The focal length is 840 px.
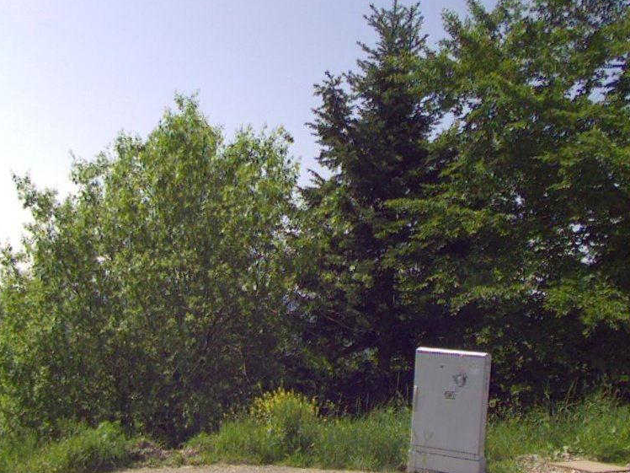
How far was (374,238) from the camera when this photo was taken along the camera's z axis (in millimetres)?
16315

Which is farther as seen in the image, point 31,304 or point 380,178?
point 380,178

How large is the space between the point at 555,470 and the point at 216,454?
380cm

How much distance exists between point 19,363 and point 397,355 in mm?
8892

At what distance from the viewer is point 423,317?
56.2 feet

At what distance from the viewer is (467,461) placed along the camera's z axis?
899 cm

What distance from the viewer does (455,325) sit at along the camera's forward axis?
55.0 feet

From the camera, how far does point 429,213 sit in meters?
15.4

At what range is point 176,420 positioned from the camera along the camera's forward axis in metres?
13.9

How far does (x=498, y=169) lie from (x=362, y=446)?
758cm

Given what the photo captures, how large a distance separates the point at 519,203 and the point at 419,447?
283 inches

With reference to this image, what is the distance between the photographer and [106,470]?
29.4 feet

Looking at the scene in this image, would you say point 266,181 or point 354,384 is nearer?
point 266,181

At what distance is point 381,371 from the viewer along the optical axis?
55.0 ft

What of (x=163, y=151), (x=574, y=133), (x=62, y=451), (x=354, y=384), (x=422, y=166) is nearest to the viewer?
(x=62, y=451)

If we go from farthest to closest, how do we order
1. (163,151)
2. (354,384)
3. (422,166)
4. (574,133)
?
(354,384) > (422,166) > (163,151) > (574,133)

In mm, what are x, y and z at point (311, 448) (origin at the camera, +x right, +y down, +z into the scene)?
(-47, 2377, 9660)

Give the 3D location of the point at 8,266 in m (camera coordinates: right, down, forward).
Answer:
(-6.36, 0.56, 16.74)

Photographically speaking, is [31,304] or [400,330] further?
[400,330]

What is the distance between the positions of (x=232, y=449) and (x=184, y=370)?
3.91m

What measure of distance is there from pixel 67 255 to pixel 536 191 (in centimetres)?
834

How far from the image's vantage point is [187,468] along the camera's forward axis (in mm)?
9002

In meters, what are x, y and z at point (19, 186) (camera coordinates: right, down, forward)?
(-5.36, -0.89, 14.83)
